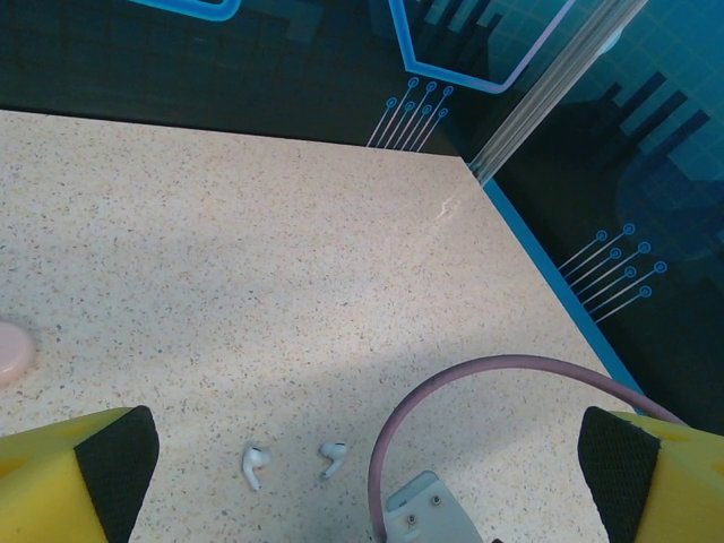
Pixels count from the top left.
Depth-wise, how much farther is pixel (253, 199) than pixel (694, 481)? Give it in cm. 47.7
So how far away from us is pixel (33, 161) in this picture? Give it in cm. 43.7
distance from camera to pixel (637, 283)? Give it in cm. 67.8
how far away is pixel (505, 76) from the camera in this shot
Give it in cm. 72.1
Relative to the camera, is pixel (145, 138) farther off than pixel (493, 302)? (Y/N) N
Calculate the distance from pixel (637, 283) to pixel (493, 302). Give it in cm. 24.5
What's the as-the-crow-flies distance from pixel (694, 481) to pixel (145, 138)? Give it in cm. 58.2
